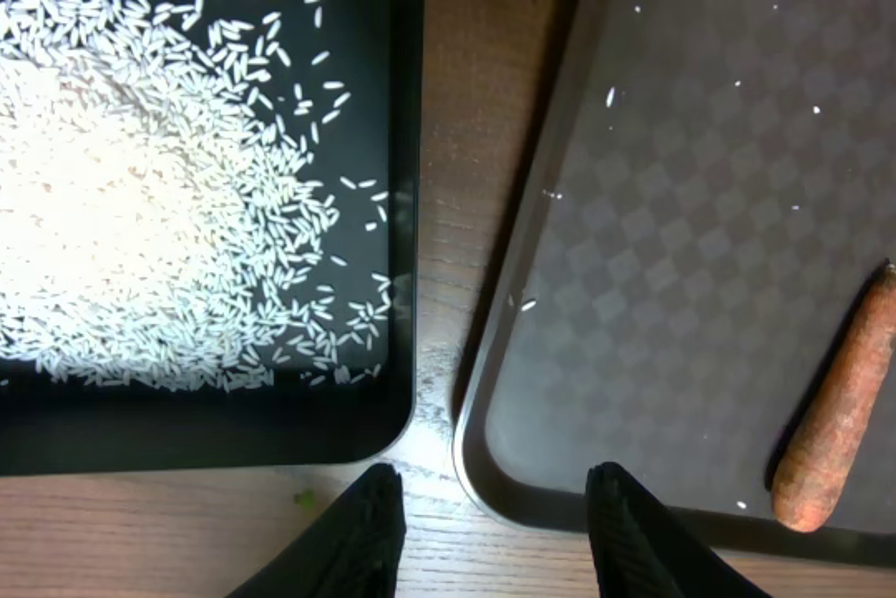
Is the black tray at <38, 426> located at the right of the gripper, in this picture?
No.
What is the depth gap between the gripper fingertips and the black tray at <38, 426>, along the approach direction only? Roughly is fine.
8 cm.
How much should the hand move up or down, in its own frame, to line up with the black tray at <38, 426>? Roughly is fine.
5 cm down.
